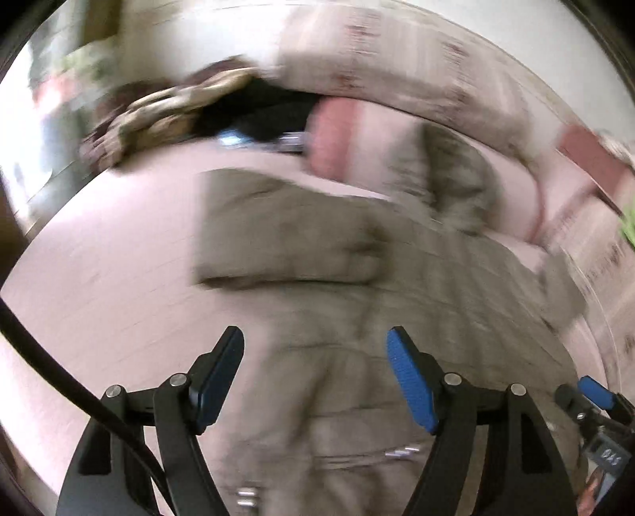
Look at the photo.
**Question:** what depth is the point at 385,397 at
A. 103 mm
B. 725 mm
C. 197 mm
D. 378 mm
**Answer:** C

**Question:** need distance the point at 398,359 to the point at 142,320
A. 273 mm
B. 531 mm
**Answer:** A

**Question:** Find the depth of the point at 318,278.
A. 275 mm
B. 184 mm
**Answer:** A

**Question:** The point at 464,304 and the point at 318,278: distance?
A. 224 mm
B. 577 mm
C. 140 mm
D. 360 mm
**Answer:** A

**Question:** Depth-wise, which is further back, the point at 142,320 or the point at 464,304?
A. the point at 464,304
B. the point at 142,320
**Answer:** A

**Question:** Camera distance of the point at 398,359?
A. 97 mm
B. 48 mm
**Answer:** A

